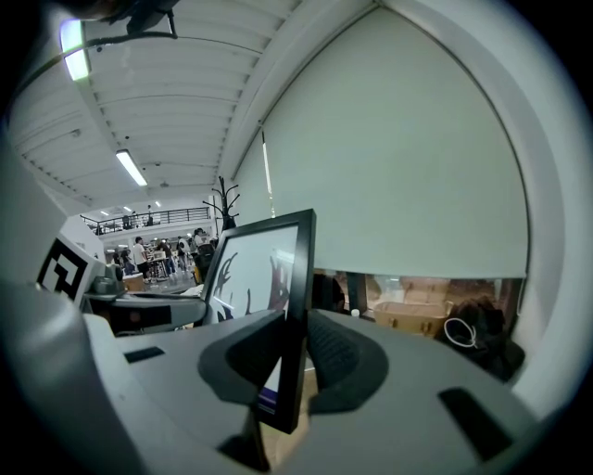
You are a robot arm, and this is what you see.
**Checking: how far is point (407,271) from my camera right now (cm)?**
54.3 centimetres

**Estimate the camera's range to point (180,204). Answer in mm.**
5185 millimetres

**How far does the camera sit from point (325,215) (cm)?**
91.3 centimetres

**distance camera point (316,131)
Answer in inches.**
33.8 inches

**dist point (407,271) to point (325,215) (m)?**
0.576 metres

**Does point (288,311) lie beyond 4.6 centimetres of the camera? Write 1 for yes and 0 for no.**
1

